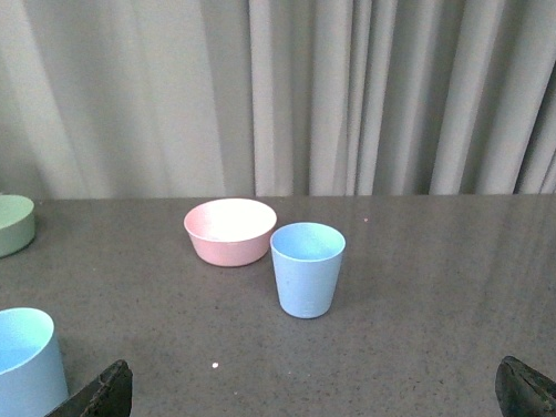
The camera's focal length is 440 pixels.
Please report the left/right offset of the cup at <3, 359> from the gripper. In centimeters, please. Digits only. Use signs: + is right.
-23.8
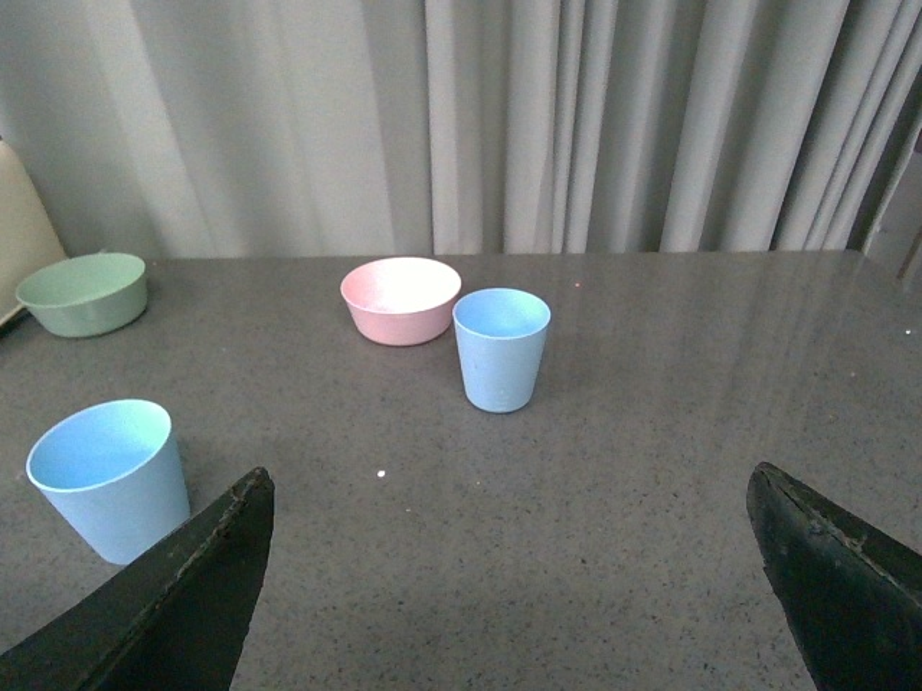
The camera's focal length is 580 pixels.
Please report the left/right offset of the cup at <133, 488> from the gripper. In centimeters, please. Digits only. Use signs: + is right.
-19.4
